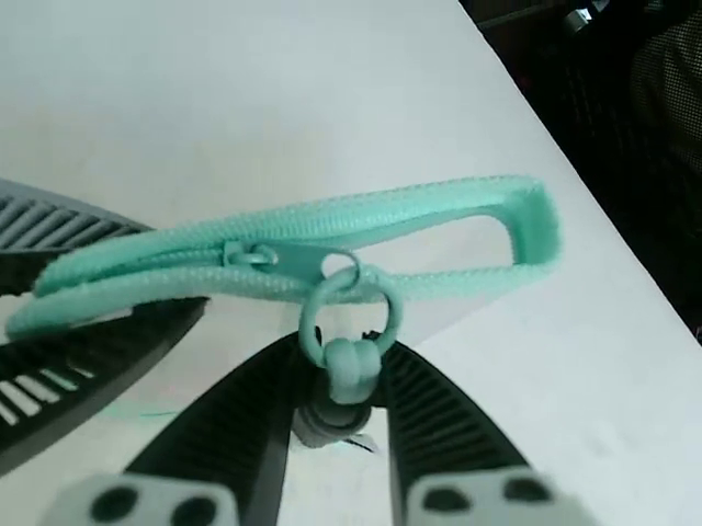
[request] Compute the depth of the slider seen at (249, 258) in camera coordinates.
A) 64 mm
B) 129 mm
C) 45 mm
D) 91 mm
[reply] B) 129 mm
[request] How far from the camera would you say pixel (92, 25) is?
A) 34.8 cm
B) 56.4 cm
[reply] A) 34.8 cm
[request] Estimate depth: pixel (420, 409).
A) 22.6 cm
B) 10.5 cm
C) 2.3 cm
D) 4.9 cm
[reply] B) 10.5 cm
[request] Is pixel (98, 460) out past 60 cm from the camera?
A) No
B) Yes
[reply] A) No
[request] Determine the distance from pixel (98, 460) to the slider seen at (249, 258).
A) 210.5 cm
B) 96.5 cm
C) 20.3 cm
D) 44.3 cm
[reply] C) 20.3 cm
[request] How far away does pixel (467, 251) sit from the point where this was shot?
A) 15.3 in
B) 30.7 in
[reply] A) 15.3 in
